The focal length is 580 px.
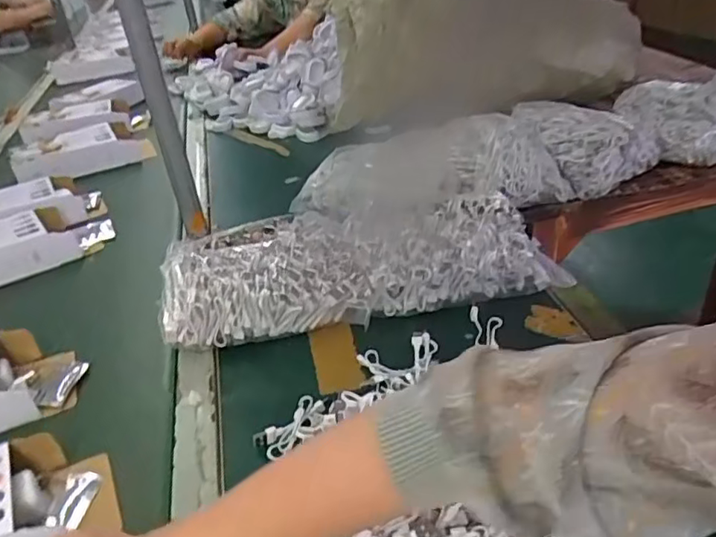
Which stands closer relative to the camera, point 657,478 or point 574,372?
point 657,478

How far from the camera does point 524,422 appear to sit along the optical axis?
296 millimetres

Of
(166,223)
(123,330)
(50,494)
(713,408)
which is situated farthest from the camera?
(166,223)

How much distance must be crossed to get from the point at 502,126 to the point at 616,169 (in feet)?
0.619

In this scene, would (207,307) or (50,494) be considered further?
(207,307)

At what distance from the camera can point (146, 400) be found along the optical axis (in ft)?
3.281

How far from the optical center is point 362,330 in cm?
63.5

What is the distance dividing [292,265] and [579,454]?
0.409m

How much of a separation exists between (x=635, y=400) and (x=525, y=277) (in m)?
0.436

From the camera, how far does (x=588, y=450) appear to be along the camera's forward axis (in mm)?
276

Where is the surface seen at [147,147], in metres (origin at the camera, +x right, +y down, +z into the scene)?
(-0.396, -0.228, 1.096)

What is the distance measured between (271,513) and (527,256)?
17.17 inches

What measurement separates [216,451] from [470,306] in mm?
317

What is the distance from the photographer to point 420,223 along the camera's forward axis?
66.7 centimetres

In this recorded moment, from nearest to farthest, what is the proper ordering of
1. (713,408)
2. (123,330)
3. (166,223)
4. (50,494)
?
(713,408)
(50,494)
(123,330)
(166,223)

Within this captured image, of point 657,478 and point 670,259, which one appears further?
point 670,259

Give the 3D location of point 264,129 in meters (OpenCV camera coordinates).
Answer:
(-0.197, -0.294, 1.224)

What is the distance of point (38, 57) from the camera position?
7.224 feet

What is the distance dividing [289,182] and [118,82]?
62.6 cm

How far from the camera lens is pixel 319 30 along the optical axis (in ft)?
4.944

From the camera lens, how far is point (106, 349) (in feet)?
3.153

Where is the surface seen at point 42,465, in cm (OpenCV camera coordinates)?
(-28.5, 17.8, 52.5)

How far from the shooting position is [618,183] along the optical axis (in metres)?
0.888
